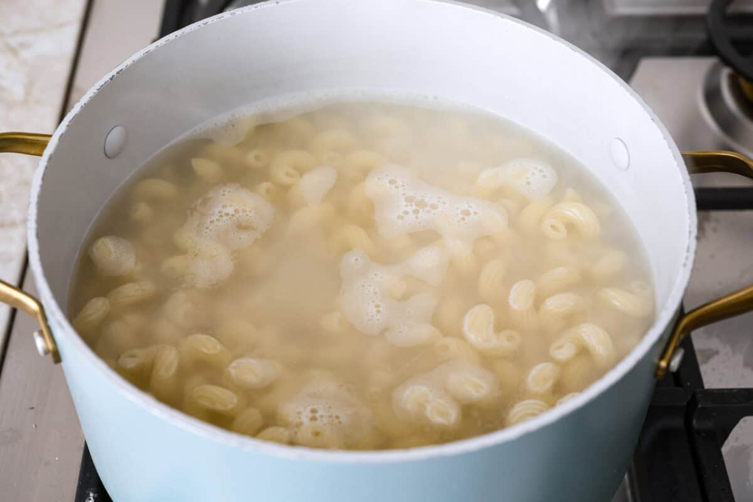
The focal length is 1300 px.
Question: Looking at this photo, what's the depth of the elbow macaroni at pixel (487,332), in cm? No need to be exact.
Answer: 54

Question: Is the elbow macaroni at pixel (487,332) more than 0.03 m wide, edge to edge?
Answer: no

